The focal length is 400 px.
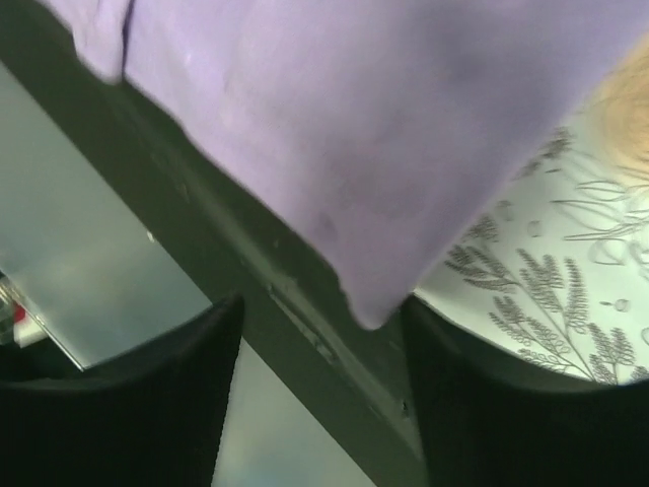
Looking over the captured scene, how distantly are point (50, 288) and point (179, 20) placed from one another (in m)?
0.40

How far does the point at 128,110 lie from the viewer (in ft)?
0.66

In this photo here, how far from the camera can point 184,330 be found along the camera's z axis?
104mm

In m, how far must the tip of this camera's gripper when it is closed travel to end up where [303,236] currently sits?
0.03

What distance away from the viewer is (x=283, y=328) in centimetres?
22.4

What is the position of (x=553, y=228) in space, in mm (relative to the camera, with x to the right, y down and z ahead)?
(69, -6, 119)

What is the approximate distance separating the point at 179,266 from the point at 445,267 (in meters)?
0.17

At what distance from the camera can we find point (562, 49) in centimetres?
9.6

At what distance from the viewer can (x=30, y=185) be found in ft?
1.03

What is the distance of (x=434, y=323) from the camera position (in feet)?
0.36

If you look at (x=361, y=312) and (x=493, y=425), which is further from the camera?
(x=361, y=312)

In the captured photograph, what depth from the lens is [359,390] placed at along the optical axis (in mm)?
216

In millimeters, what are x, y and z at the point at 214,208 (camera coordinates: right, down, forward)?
(-56, -20, 202)

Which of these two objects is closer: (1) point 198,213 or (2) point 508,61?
(2) point 508,61

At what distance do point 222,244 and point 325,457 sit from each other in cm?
17.4

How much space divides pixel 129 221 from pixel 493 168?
227mm

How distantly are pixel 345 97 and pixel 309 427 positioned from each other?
221 mm

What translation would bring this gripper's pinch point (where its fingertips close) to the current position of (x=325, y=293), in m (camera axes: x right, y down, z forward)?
(0.001, 0.003, 0.041)

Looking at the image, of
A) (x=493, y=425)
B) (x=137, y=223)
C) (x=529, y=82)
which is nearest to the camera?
(x=493, y=425)

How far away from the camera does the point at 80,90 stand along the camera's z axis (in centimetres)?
21.3

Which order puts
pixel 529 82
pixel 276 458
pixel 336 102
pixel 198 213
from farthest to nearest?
pixel 276 458
pixel 198 213
pixel 336 102
pixel 529 82

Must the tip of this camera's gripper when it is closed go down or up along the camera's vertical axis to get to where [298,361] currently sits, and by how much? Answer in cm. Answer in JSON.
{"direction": "down", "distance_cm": 4.7}

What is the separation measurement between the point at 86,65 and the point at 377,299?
18.5 centimetres

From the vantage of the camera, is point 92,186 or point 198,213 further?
point 92,186

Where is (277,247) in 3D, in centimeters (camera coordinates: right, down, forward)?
(-2.3, 0.0, 19.2)

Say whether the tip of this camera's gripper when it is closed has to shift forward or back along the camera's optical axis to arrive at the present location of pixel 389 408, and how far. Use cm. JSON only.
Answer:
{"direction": "forward", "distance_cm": 6.1}

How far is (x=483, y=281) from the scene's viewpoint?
141 millimetres
